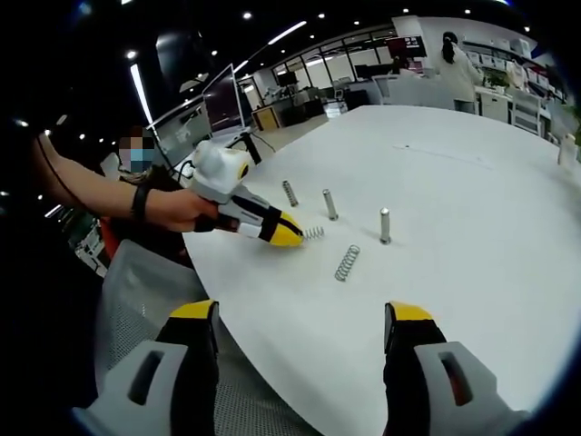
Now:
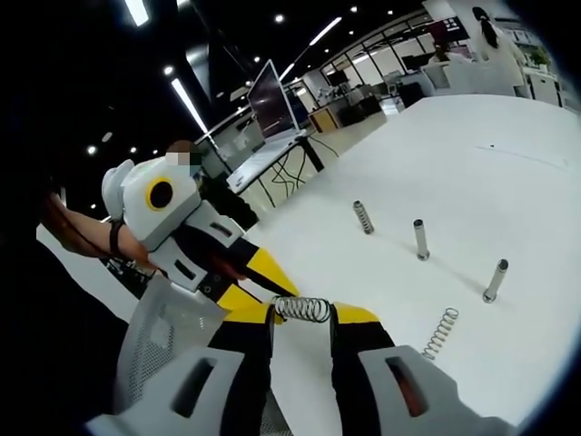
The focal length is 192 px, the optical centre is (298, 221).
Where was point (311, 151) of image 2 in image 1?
[252, 146]
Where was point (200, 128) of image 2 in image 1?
[146, 118]
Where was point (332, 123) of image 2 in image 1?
[274, 122]
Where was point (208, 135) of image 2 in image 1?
[152, 126]
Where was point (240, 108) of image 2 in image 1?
[186, 100]
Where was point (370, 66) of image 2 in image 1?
[322, 70]
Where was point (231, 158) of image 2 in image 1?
[171, 151]
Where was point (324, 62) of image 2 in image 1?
[278, 61]
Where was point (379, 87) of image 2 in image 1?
[327, 91]
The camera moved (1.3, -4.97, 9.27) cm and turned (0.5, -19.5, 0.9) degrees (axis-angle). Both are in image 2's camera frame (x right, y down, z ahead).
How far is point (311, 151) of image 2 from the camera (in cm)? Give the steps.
Same point in image 1: (252, 146)
Lens distortion: too large to triangulate
Depth by eye ≈ 72.7 cm
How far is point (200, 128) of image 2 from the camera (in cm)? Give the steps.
Same point in image 1: (146, 118)
Lens distortion: too large to triangulate
Depth by eye ≈ 453.0 cm
